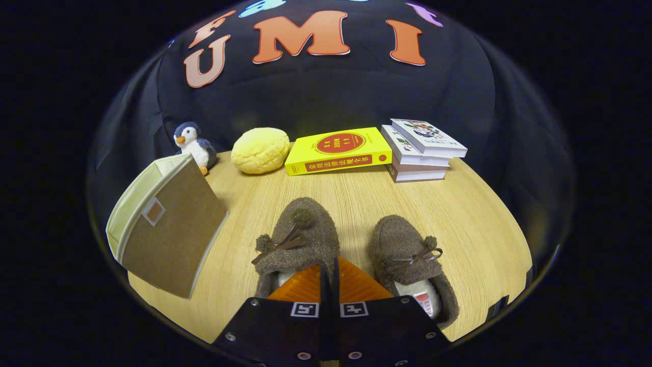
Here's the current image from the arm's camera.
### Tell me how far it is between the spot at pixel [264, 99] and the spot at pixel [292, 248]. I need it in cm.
Roughly 64.0 cm

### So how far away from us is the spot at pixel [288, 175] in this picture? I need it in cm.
Roughly 41.8 cm

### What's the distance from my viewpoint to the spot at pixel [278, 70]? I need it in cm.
Roughly 42.9 cm

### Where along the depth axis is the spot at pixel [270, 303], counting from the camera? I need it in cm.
Roughly 6.3 cm

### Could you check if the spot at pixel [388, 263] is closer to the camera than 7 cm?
No

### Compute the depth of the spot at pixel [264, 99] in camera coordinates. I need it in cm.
Roughly 51.9 cm

